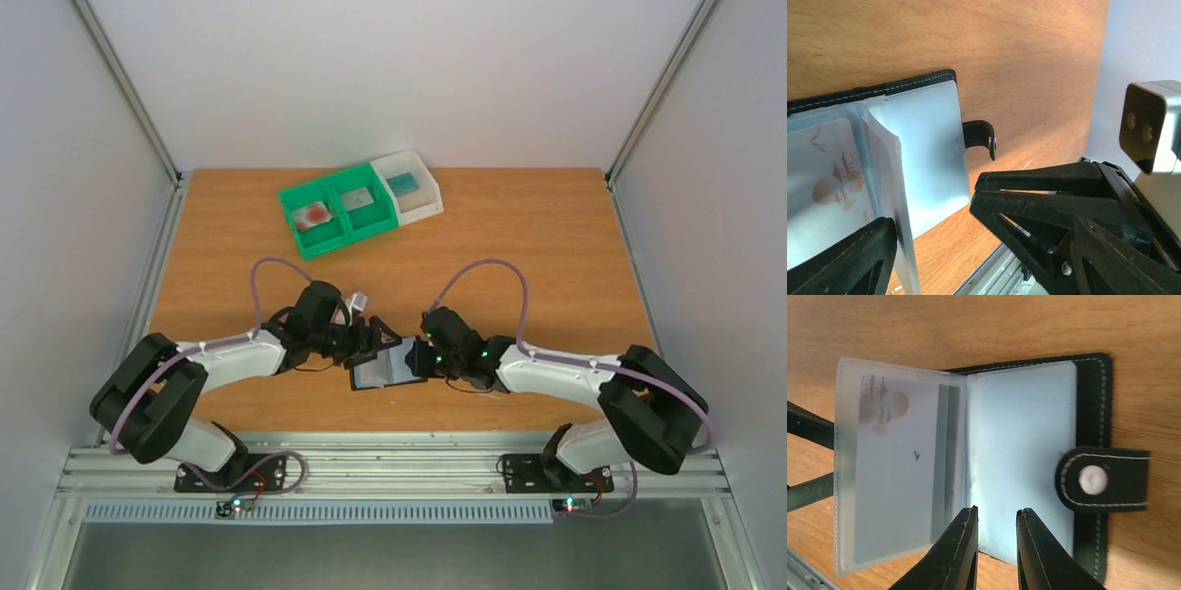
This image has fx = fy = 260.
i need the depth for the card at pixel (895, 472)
4.4 inches
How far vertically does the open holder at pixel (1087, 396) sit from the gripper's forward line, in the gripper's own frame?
1.5 inches up
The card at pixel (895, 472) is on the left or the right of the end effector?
Left
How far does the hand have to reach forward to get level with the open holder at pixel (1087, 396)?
1.4 inches
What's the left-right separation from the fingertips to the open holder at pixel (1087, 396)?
1.5 inches to the right
